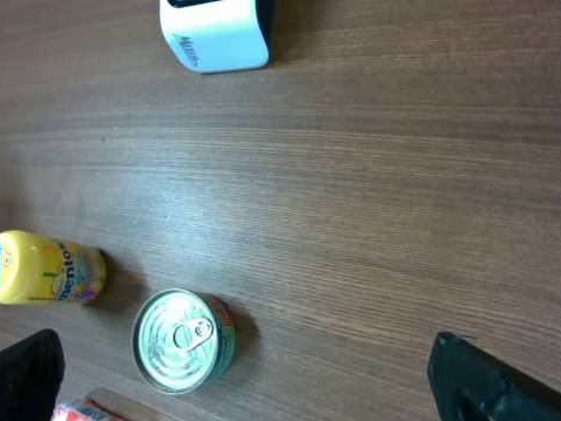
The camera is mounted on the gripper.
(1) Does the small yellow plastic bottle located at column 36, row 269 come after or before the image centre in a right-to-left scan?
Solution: after
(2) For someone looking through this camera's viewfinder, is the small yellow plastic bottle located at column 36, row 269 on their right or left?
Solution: left
